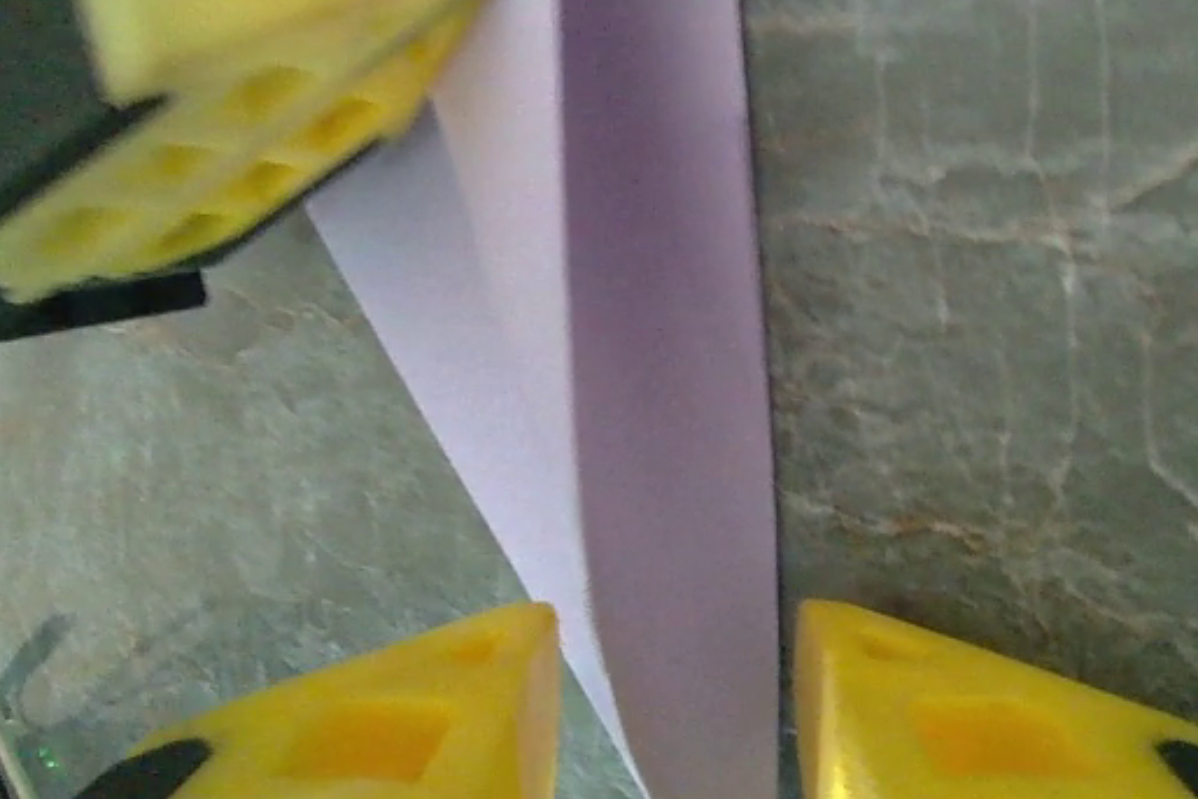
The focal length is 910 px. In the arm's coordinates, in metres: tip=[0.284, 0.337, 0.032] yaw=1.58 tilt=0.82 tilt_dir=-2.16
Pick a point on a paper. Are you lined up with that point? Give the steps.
Paper: at (544, 252)
Going straight down, the gripper lands at: (744, 615)
Gap right in the picture ≈ -0.028 m
Gap up in the picture ≈ 0.041 m
Picture right, in the arm's axes = (cos(yaw), sin(yaw)) = (cos(1.58), sin(1.58)) = (-0.009, 1.000)
Picture up, in the arm's axes = (-sin(yaw), cos(yaw)) = (-1.000, -0.009)
Move = gap right * picture right + gap up * picture up = -0.028 * (-0.009, 1.000) + 0.041 * (-1.000, -0.009) = (-0.041, -0.028) m
Goal = tip + move = (0.284, 0.337) + (-0.041, -0.028) = (0.243, 0.309) m
Distance to move = sqrt((-0.041)^2 + (-0.028)^2) = 0.050 m
Lined up (within 0.02 m)? 0.050 >= 0.02, so no
